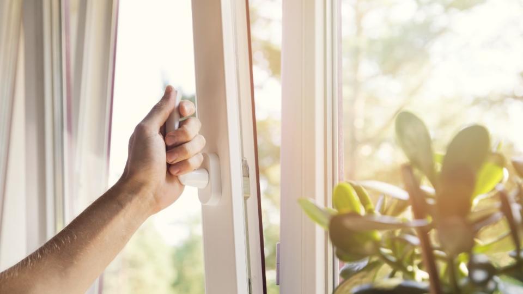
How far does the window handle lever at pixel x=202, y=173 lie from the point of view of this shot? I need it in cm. 78.5
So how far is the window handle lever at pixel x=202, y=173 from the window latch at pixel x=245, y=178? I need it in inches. 2.4
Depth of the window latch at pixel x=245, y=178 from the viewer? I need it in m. 0.820
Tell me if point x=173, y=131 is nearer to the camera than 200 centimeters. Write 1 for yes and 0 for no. 1
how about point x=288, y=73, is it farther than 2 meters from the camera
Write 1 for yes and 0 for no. 0
